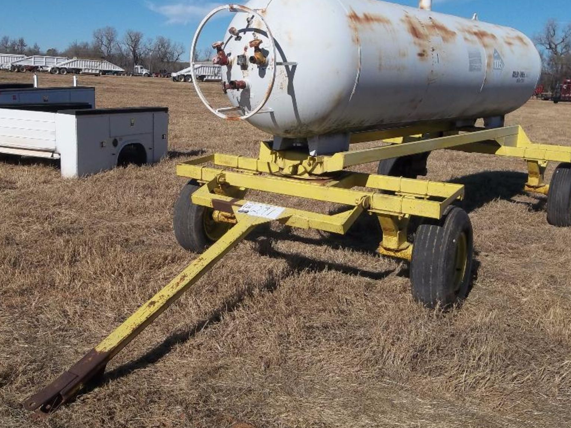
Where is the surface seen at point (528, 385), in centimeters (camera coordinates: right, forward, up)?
(131, 324, -92)

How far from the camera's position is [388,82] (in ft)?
14.6

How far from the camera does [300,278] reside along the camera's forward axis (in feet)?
14.7

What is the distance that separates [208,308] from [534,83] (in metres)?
5.37

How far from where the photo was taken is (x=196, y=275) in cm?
348

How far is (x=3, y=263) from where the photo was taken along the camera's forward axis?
447cm

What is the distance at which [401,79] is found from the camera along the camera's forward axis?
181 inches

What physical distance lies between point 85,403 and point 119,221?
329cm

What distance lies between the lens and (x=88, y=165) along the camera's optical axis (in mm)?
7745

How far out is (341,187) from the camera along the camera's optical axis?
4516mm

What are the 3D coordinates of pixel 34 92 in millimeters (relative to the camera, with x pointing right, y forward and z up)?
(-4387, 10047, 2134)

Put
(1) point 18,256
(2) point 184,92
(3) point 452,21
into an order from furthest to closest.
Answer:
(2) point 184,92, (3) point 452,21, (1) point 18,256

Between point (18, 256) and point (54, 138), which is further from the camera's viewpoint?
point (54, 138)

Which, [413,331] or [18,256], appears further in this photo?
[18,256]

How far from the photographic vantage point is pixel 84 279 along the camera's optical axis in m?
4.28

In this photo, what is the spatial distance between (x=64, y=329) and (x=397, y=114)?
3.09 m

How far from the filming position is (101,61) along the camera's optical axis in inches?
2577

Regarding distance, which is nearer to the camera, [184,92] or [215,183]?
[215,183]

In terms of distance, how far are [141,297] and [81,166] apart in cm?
410

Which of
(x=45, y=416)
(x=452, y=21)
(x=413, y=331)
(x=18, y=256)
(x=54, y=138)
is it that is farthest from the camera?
(x=54, y=138)

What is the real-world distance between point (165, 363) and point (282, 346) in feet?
2.27

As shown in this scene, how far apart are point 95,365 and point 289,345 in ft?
3.80

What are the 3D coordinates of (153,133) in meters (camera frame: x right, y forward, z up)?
(-2.02, 8.87, 1.23)
